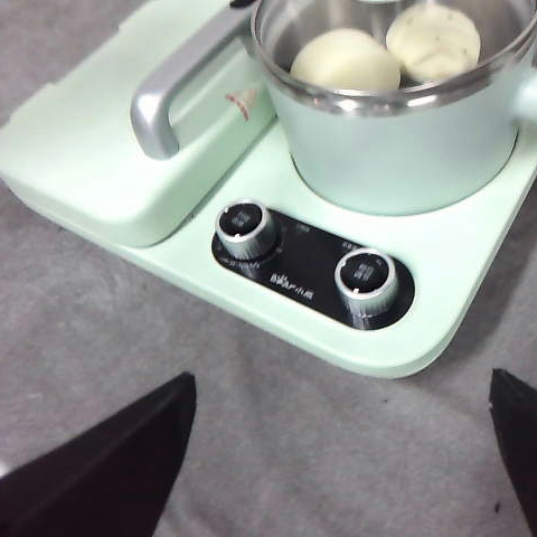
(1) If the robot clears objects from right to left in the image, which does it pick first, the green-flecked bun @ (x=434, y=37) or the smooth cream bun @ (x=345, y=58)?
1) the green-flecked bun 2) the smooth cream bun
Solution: 1
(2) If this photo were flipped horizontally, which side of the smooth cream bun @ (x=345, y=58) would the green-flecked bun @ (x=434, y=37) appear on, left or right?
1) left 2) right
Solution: 1
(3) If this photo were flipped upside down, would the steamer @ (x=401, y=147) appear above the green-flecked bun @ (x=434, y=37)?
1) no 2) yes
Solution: 2
